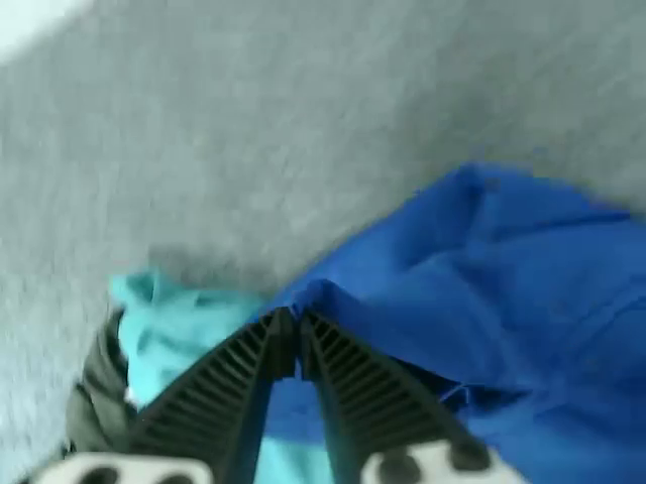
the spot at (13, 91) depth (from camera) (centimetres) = 38
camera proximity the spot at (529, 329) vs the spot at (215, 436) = spot at (215, 436)
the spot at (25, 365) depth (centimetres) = 35
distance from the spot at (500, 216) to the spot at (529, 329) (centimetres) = 6
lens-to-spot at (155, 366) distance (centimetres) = 25
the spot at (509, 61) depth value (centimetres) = 27
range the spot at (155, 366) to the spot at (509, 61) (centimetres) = 27
